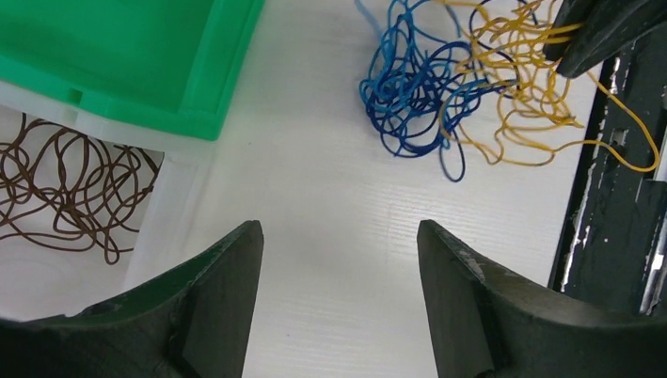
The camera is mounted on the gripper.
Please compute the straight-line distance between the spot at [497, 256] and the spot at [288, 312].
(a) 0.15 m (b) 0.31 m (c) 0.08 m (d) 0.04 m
a
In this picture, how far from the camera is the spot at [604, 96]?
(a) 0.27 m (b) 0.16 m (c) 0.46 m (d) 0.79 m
a
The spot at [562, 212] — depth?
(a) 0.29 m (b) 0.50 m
a
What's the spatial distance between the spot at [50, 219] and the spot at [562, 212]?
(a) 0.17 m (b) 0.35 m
b
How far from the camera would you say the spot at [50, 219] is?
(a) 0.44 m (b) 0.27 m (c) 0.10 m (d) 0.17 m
b
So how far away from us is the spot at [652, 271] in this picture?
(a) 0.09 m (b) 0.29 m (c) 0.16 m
b
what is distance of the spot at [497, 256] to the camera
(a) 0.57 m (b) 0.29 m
b
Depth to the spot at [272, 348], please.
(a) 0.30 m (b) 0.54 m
a
